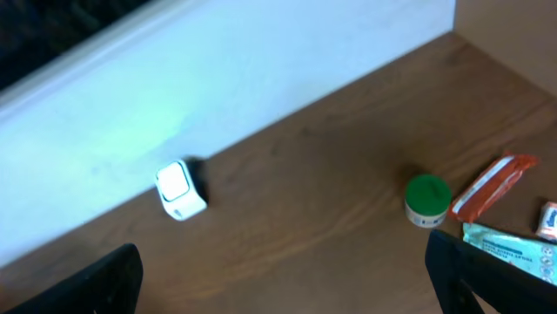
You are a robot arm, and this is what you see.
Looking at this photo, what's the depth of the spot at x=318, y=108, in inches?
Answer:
About 29.0 in
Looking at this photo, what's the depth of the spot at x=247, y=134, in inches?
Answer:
About 30.1 in
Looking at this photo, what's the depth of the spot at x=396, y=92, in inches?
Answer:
About 26.7 in
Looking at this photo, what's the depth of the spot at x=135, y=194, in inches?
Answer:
About 31.6 in
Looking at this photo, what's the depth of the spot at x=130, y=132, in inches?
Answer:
About 25.3 in
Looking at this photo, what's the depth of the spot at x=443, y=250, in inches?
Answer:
About 3.3 in
